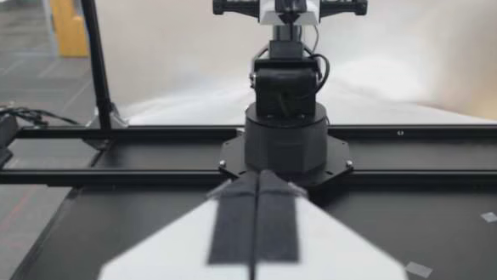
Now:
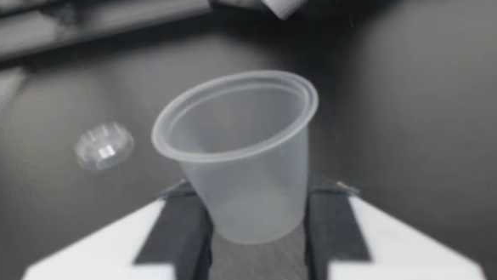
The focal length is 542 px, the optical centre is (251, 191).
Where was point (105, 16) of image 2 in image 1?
[136, 156]
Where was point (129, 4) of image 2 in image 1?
[155, 150]
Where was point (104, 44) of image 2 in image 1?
[137, 183]
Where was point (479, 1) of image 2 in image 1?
[401, 211]
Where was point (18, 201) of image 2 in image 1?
out of view
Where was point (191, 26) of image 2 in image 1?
[203, 182]
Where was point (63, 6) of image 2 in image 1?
[100, 137]
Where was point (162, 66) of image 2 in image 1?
[182, 213]
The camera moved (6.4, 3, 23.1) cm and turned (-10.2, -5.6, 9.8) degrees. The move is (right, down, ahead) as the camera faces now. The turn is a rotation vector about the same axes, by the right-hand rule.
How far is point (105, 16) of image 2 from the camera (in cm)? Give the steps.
Match in image 1: (136, 156)
Lens distortion: small
Corrected for the turn = (136, 156) rotated by (10.2, 5.6, -9.8) degrees = (176, 75)
Disparity in x = 176 − 105 = 71 px
Pixels from centre = 176 − 251 = -75 px
Depth = (focal length × move right − pixels from centre × move ahead) / disparity = (542 × 6.4 − (-75) × 23.1) / 71 = (3468.8 − (-1732.5)) / 71 = 5201.3 / 71 = 73.3 cm
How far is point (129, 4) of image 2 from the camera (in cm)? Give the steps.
Match in image 1: (155, 150)
Lens distortion: small
Corrected for the turn = (155, 150) rotated by (10.2, 5.6, -9.8) degrees = (193, 65)
Disparity in x = 193 − 129 = 64 px
Pixels from centre = 193 − 251 = -58 px
Depth = (focal length × move right − pixels from centre × move ahead) / disparity = (542 × 6.4 − (-58) × 23.1) / 64 = (3468.8 − (-1339.8)) / 64 = 4808.6 / 64 = 75.1 cm
